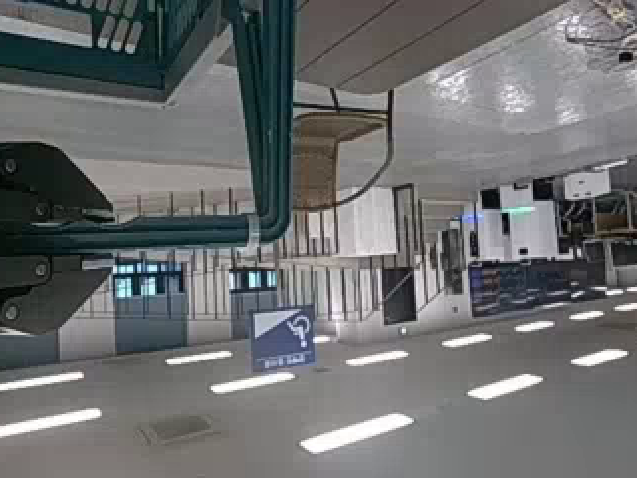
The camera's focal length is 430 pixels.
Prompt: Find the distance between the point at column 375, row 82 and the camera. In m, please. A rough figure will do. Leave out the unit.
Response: 0.7

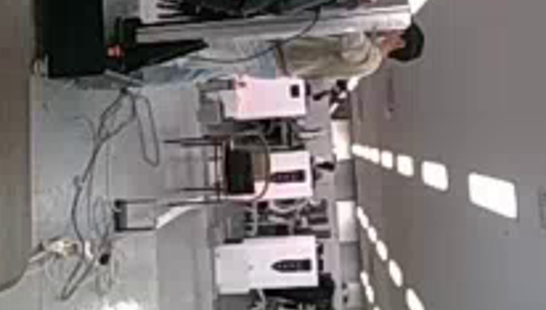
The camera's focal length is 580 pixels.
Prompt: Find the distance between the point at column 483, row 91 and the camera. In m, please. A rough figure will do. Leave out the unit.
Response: 4.7

